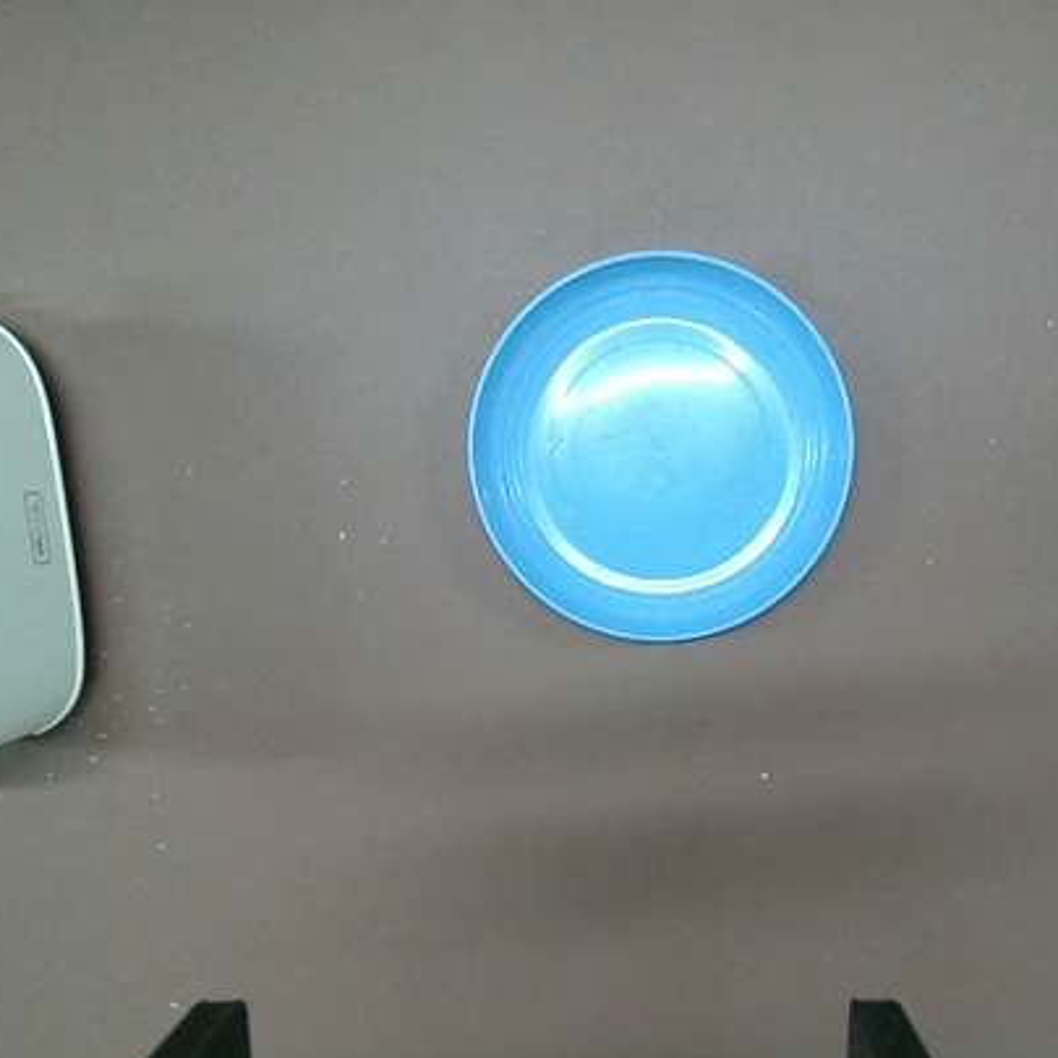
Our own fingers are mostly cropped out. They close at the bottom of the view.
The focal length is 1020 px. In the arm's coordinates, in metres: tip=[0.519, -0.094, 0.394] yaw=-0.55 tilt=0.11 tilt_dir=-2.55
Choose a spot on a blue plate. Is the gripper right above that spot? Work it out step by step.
Blue plate: at (664, 416)
Spot straight below the gripper: (631, 615)
Gap right in the picture ≈ 0.019 m
Gap up in the picture ≈ 0.104 m
Picture right, in the arm's axes = (cos(yaw), sin(yaw)) = (cos(-0.55), sin(-0.55)) = (0.853, -0.523)
Picture up, in the arm's axes = (-sin(yaw), cos(yaw)) = (0.523, 0.853)
Move = gap right * picture right + gap up * picture up = 0.019 * (0.853, -0.523) + 0.104 * (0.523, 0.853) = (0.071, 0.079) m
New position = tip + move = (0.519, -0.094) + (0.071, 0.079) = (0.590, -0.015) m
Distance to move = sqrt(0.071^2 + 0.079^2) = 0.106 m
Lined up (within 0.02 m)? 0.106 >= 0.02, so no
